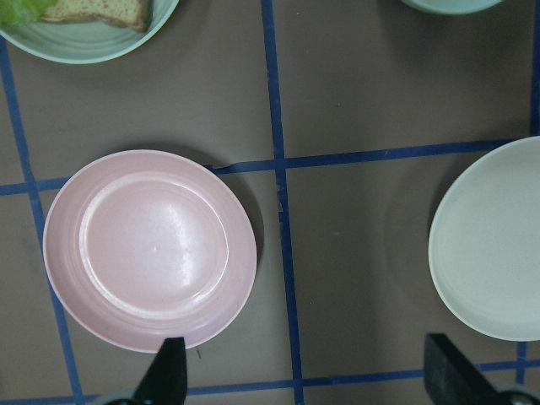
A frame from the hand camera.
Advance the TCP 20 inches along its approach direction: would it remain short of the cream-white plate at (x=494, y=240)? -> no
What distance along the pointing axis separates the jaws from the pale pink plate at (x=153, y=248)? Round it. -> 9 inches
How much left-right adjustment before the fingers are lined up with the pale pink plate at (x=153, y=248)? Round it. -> left: 5 inches
